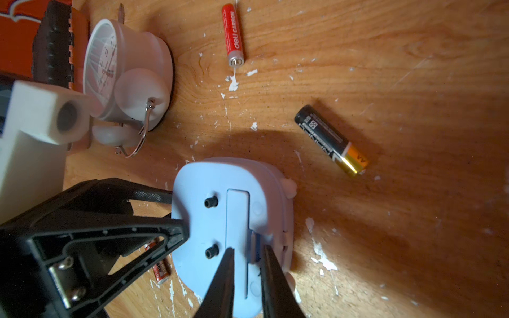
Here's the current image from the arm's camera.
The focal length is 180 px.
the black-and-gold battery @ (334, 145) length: 4.9 centimetres
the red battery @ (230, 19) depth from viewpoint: 14.9 centimetres
